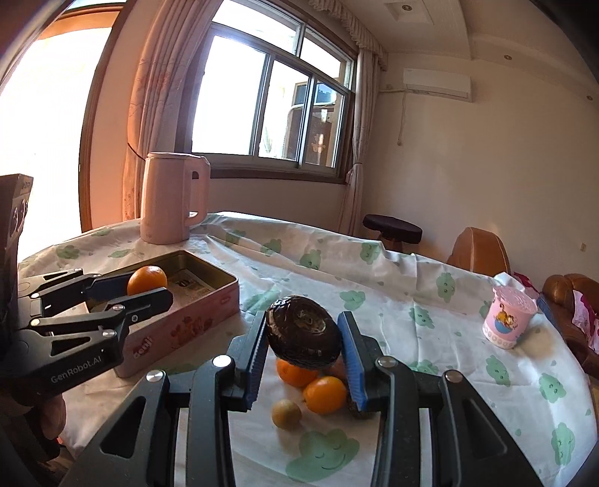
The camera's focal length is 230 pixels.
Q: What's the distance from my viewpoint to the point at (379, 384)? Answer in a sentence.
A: The photo places the point at (379, 384) at a depth of 6.9 centimeters.
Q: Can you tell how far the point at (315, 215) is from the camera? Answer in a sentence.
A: The range from the camera to the point at (315, 215) is 217.3 centimeters.
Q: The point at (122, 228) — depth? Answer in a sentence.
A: From where the picture was taken, the point at (122, 228) is about 46.1 centimeters away.
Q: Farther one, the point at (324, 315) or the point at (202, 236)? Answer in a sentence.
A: In this photo, of the point at (324, 315) and the point at (202, 236), the more distant one is the point at (202, 236).
